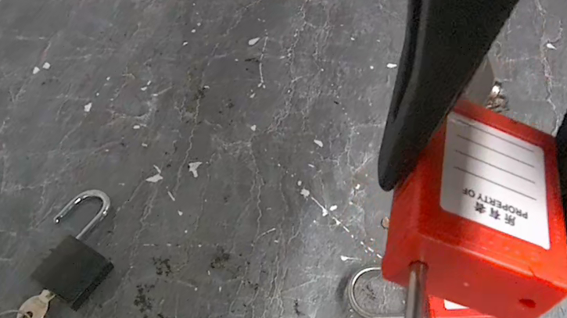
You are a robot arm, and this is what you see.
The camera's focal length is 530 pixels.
Input: For a narrow frame that holds only half the photo, left or right, which half should go in so the red padlock near 479,214 is excluded?
Output: left
Input: Would the red padlock near 479,214 have to shift right in the image to move horizontally toward the small black padlock near 77,266?
Output: no
